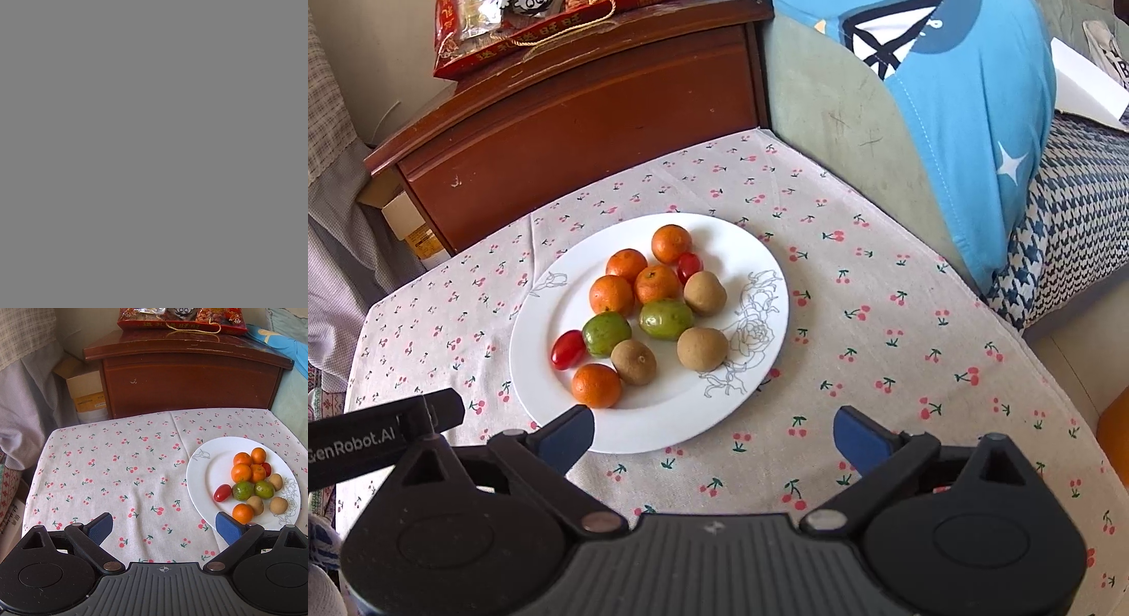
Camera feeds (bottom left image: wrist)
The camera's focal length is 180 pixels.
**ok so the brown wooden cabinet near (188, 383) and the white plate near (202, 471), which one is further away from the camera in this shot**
brown wooden cabinet

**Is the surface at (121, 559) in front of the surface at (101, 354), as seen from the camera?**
yes

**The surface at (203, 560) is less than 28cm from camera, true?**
yes

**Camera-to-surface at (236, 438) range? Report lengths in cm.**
30.8

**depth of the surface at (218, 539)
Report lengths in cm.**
20.4

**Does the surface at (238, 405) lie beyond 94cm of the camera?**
no

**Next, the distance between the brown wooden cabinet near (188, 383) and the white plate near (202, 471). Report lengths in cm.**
21.6

